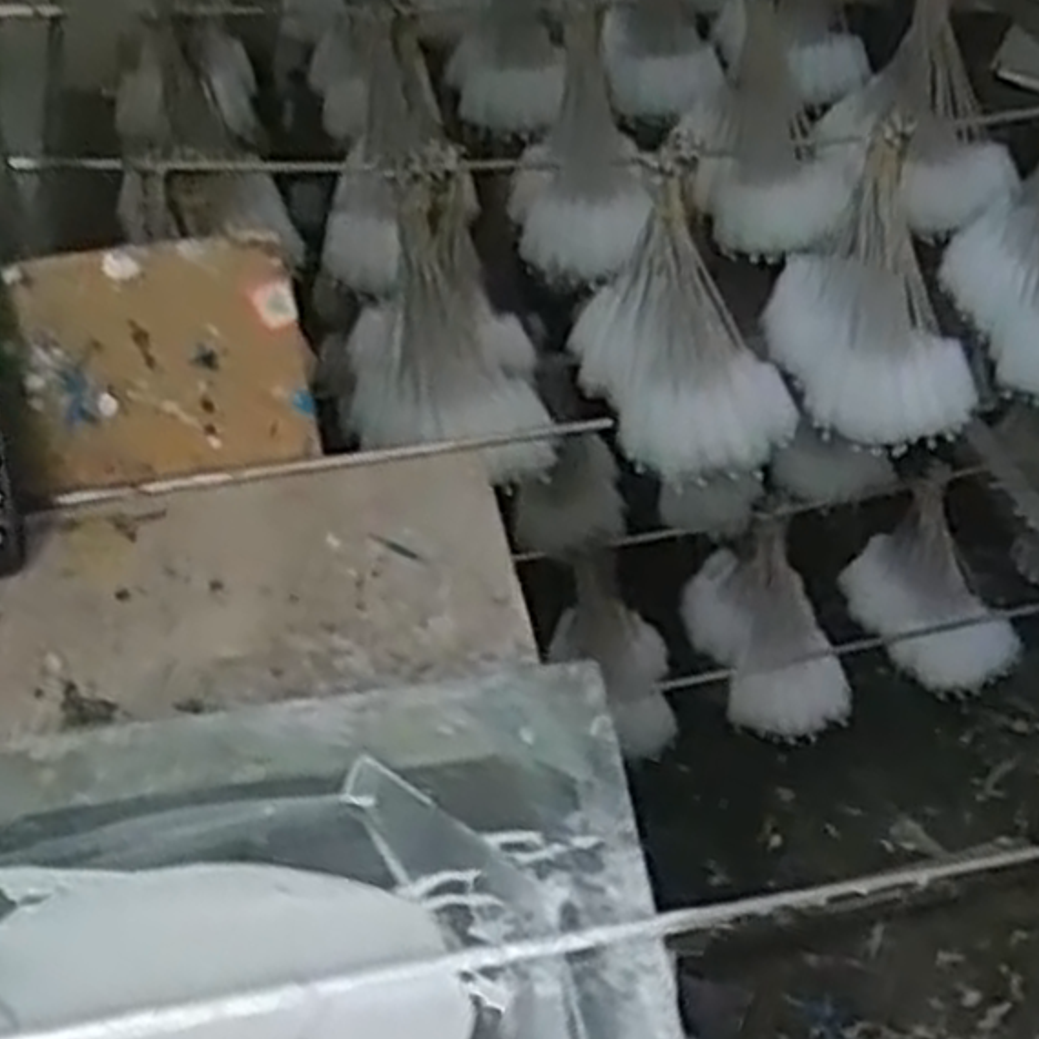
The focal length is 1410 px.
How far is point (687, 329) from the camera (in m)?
0.885
